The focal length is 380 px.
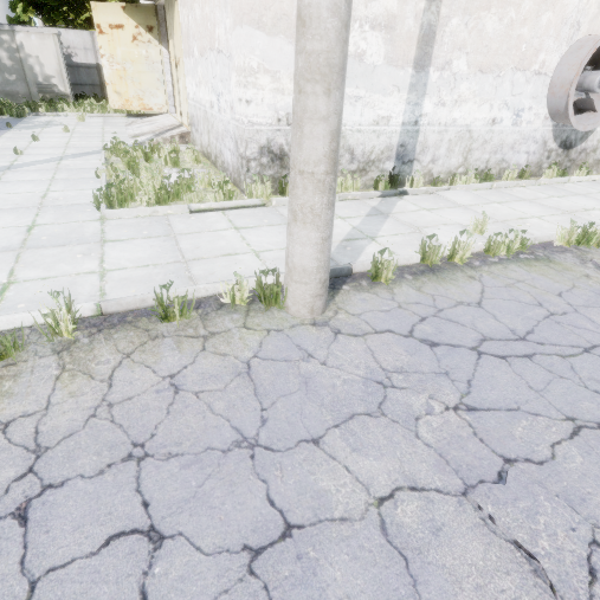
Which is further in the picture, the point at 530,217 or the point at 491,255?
the point at 530,217

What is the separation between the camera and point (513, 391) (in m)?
3.29

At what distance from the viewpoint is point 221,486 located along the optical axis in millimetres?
2413

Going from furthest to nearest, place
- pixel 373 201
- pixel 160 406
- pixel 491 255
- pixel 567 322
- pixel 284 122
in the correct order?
1. pixel 373 201
2. pixel 284 122
3. pixel 491 255
4. pixel 567 322
5. pixel 160 406

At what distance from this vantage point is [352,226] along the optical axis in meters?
6.70

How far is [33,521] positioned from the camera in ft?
7.16

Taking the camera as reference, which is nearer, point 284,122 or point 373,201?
point 284,122

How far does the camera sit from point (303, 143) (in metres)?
3.26

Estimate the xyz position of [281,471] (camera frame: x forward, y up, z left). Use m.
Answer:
(2.52, -1.15, 0.12)

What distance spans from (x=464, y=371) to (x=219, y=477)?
7.69ft

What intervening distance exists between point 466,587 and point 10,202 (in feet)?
27.8

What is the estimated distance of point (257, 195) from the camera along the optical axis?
7607 mm

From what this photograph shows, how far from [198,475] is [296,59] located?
3201 millimetres

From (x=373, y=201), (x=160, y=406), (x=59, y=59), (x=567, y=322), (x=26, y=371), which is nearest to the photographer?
(x=160, y=406)

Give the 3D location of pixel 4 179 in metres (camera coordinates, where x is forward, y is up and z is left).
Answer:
(8.15, 2.58, 6.31)

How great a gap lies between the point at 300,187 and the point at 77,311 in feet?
8.14

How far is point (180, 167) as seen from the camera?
979 cm

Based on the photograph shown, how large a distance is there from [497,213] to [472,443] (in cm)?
642

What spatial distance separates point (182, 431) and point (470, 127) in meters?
9.75

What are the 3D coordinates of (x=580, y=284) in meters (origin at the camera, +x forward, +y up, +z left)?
(5.16, 0.21, -3.85)

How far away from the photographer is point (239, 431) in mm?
2790

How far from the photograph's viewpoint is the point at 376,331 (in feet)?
13.0

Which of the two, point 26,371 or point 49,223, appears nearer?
point 26,371
